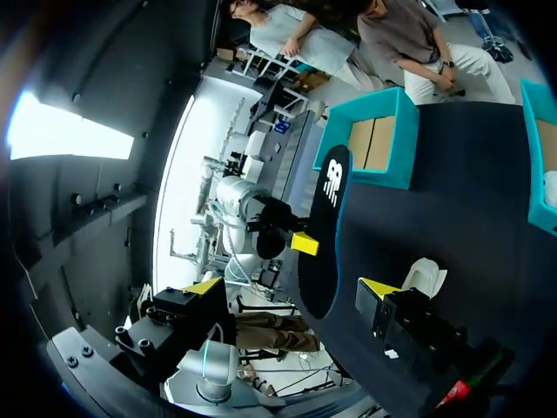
From where the picture was taken, the spot at x=339, y=149 is about 0.22m away.
Of the spot at x=211, y=68 and the spot at x=345, y=293, the lower depth value goes to the spot at x=345, y=293.
The z-distance from the camera to the spot at x=258, y=125 is 4.17m.
